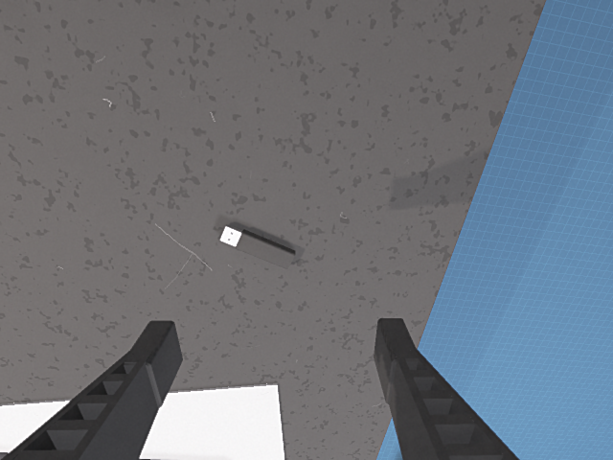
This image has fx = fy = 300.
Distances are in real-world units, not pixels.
dist the spot at 513,246 to the spot at 325,351? Round it.

40 inches

For my depth test, please say which of the spot at 336,225 and the spot at 586,412 is the farther object.

the spot at 586,412

How far is it from the spot at 128,238 over to the USB stick at pixel 259,246? Round it.

4 inches

